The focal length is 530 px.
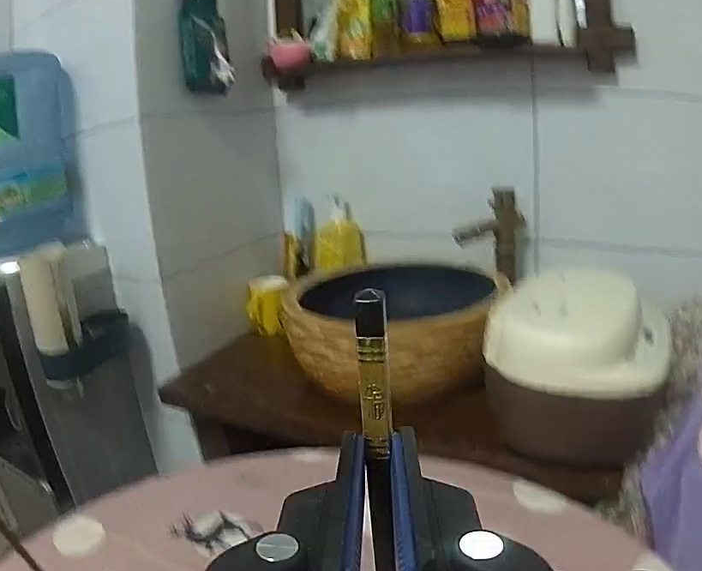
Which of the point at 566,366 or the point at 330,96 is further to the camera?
the point at 330,96

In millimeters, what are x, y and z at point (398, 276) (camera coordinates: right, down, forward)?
(91, -18, 1021)

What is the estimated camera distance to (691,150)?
0.799 m

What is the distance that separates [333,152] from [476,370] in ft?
1.995

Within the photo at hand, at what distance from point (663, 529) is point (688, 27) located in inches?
33.08

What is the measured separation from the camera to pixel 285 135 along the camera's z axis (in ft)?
3.893

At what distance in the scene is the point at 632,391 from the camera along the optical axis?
0.512 meters

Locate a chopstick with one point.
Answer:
[381, 507]

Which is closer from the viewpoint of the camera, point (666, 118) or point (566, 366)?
point (566, 366)

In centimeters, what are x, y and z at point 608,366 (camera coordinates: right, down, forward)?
(28.4, 8.8, 52.8)

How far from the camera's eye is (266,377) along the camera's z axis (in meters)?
0.928

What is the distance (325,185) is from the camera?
117.6 centimetres

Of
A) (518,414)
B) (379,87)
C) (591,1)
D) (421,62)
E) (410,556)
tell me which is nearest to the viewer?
(410,556)

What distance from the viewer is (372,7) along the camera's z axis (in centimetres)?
91.6

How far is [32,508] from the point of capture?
955mm

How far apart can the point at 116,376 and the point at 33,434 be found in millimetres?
229

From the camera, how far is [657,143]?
2.715ft

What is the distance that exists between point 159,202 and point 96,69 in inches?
11.90
